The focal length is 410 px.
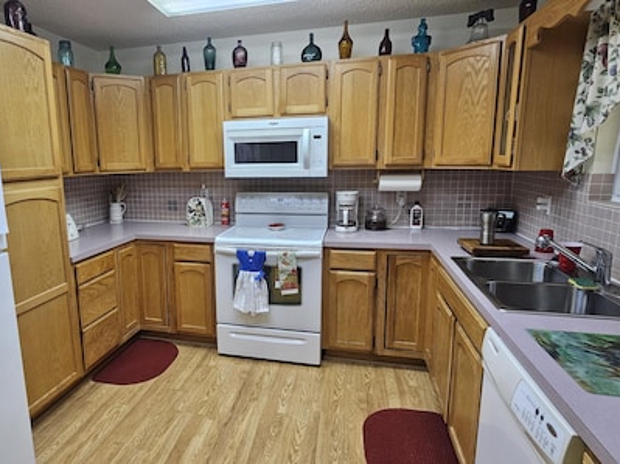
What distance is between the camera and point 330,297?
277 centimetres

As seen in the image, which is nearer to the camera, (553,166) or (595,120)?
(595,120)

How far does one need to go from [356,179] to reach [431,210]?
1.89ft

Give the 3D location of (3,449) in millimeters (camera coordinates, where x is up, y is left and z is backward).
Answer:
(-843, 1176, -1390)

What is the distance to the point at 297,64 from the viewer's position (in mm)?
2747

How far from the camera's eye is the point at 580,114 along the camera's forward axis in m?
2.08

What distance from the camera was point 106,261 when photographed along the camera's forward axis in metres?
2.48

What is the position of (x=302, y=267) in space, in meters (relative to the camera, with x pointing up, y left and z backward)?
(-0.23, 0.07, -2.67)

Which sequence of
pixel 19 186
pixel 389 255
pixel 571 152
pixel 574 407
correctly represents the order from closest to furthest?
pixel 574 407
pixel 19 186
pixel 571 152
pixel 389 255

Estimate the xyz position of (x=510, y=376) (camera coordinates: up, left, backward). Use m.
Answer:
(-0.40, -0.54, -1.26)

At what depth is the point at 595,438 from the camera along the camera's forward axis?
91cm

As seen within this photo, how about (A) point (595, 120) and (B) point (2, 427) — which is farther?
(A) point (595, 120)

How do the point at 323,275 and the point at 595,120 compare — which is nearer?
the point at 595,120

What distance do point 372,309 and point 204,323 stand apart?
3.84ft

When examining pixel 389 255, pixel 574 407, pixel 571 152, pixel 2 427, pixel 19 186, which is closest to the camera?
pixel 574 407

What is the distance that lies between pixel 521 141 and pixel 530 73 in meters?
0.33

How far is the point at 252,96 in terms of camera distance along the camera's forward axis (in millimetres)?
2807

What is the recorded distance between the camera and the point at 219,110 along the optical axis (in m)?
2.83

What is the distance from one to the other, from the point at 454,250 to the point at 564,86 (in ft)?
3.09

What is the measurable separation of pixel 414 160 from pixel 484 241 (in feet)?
2.19

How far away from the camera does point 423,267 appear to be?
2.68 m

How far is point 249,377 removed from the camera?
102 inches

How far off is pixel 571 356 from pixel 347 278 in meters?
1.56
